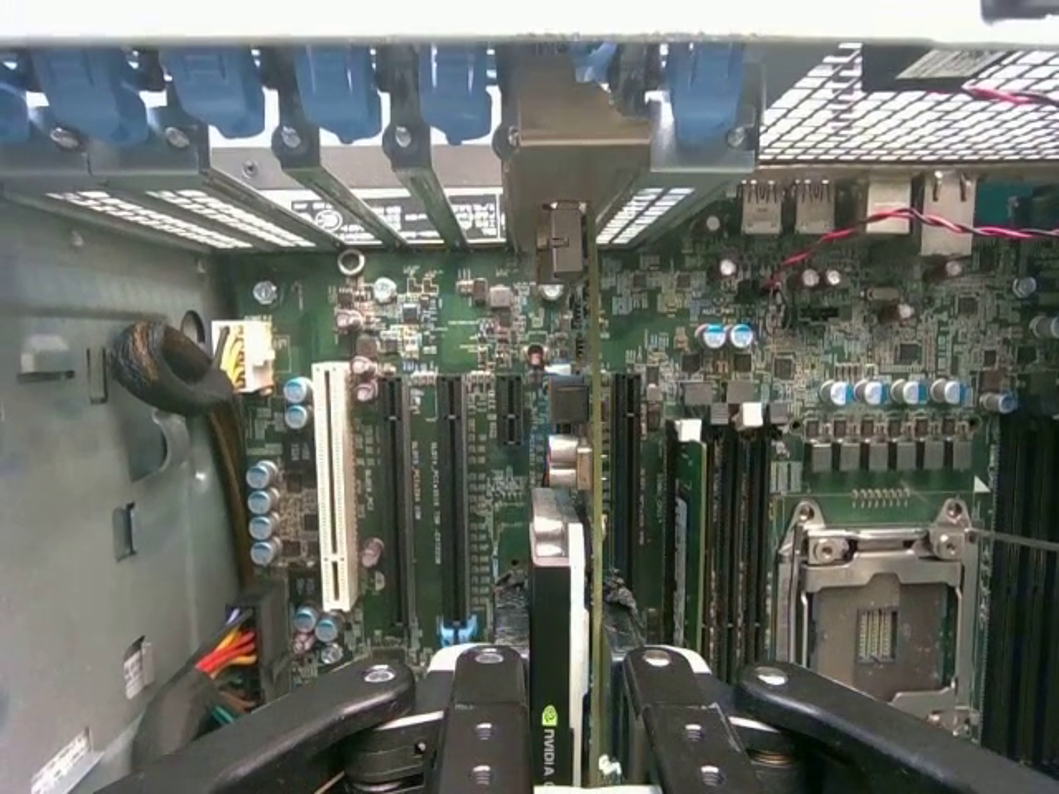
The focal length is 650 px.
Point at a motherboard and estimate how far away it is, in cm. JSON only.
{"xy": [806, 414], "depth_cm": 23.5}
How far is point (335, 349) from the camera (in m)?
0.229
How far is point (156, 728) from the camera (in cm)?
17.5
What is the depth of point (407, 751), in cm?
9.1
